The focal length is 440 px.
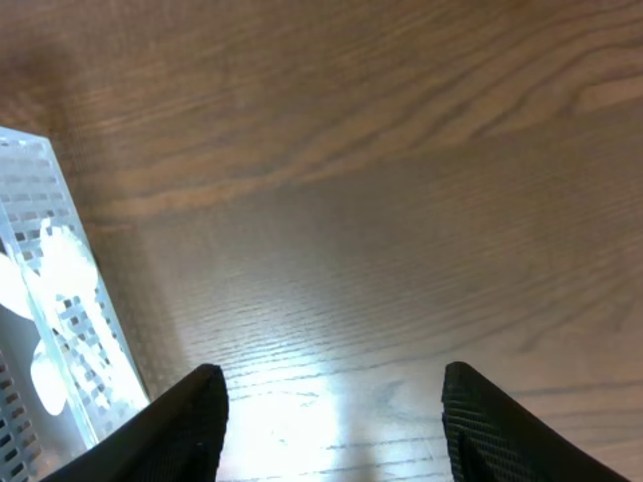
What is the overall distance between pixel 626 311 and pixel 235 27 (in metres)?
0.384

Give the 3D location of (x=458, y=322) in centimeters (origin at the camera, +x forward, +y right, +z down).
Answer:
(35.7, 11.3, 6.7)

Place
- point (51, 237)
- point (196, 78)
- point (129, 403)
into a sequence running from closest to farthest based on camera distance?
point (51, 237), point (196, 78), point (129, 403)

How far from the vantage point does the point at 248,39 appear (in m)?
0.335

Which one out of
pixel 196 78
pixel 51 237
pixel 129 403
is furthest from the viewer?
pixel 129 403

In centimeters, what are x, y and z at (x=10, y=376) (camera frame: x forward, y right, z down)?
(38.0, -27.2, 11.9)

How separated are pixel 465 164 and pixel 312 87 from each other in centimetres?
13.3

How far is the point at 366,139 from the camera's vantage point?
13.40 inches

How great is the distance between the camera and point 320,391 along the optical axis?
374 mm

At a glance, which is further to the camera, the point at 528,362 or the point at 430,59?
the point at 528,362

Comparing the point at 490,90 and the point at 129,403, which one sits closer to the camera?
the point at 490,90

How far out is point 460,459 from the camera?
0.288 ft

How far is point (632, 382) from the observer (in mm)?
354

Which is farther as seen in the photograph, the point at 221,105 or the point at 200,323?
the point at 200,323

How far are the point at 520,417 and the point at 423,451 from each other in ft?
1.145

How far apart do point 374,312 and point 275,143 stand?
0.159m

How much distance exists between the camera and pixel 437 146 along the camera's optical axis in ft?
1.107

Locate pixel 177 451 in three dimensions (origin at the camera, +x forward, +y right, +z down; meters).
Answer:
(0.071, -0.023, 0.034)

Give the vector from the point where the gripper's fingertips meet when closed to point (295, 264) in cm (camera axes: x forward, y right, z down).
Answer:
(26.4, -2.2, -1.5)

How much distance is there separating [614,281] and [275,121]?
0.983 ft

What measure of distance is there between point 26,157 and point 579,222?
1.390ft

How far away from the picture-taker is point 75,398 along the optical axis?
28.9 cm

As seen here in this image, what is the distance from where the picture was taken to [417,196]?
344mm

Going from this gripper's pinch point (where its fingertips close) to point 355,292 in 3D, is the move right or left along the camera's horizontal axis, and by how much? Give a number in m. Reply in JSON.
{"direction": "right", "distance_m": 0.027}

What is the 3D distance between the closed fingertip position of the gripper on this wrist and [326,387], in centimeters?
29.2

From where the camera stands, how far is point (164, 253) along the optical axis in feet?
1.197

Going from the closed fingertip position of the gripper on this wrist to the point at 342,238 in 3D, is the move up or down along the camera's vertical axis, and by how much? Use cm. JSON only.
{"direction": "up", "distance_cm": 3.6}
